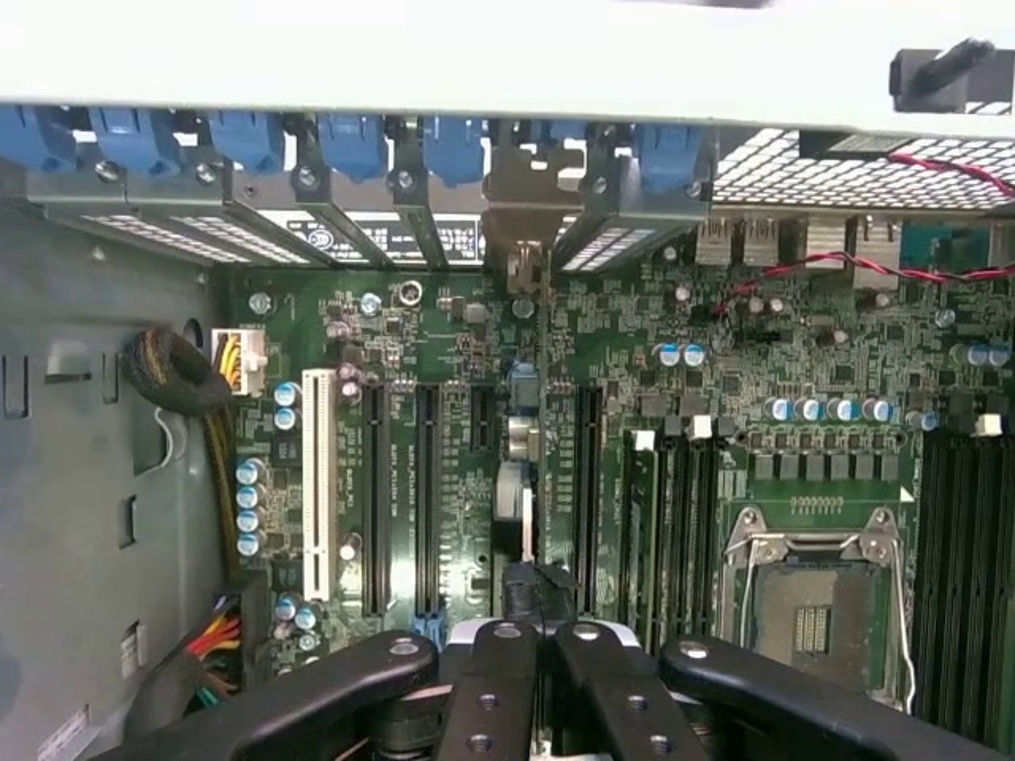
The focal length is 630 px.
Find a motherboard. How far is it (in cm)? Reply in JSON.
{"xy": [714, 452], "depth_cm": 23.5}
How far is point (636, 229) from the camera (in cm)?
14.5
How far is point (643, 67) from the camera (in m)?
0.089
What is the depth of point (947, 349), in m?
0.247
